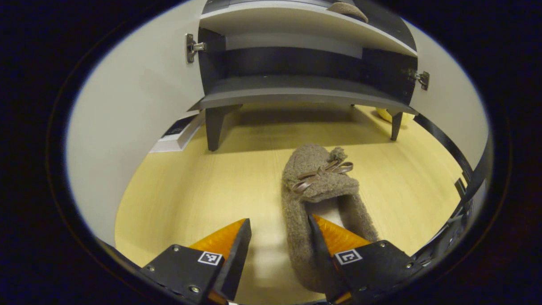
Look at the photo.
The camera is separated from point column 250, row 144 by 31.6 cm.
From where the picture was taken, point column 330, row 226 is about 10.7 cm away.
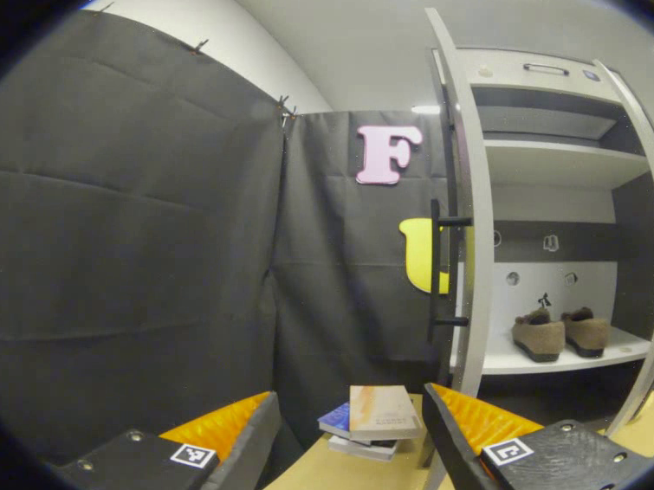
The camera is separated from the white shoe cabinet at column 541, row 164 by 44.2 cm.
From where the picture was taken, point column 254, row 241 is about 113.3 cm away.
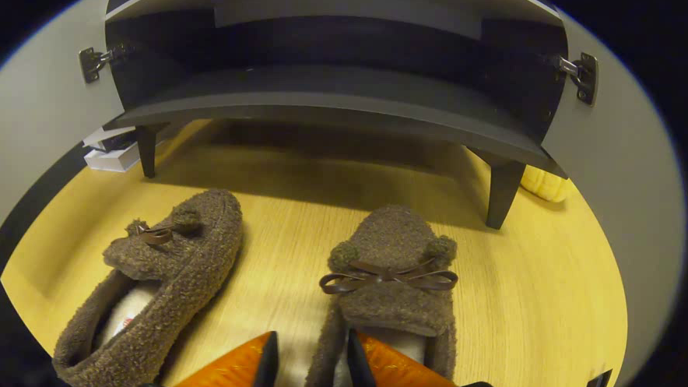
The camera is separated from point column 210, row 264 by 15.3 cm.
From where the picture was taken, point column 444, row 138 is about 18.4 cm away.
